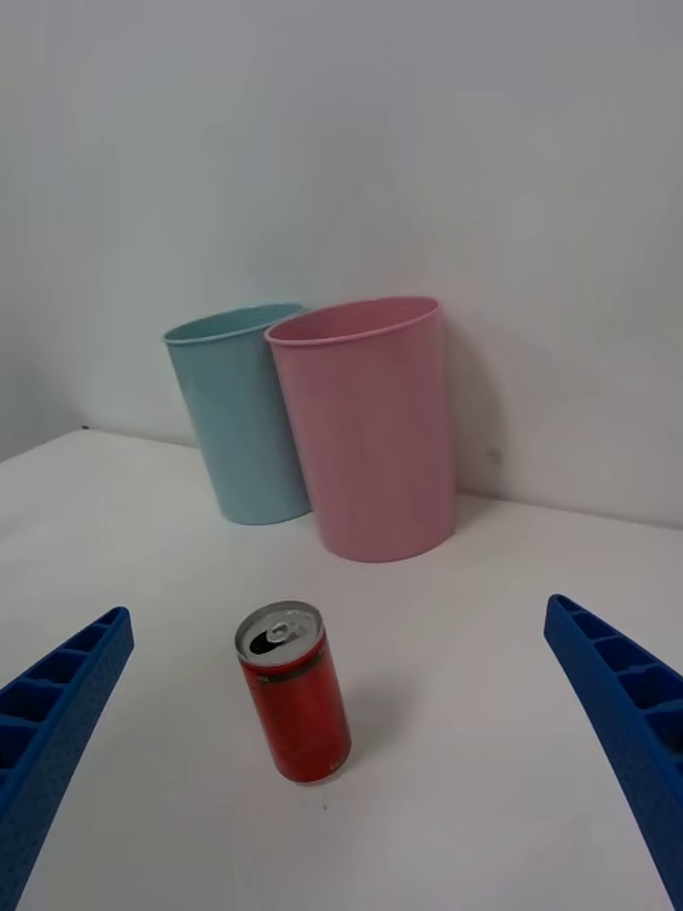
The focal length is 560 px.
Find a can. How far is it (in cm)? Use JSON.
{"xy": [288, 665], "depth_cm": 30.3}
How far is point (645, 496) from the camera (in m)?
0.515
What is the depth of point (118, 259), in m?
0.828
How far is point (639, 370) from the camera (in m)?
0.473
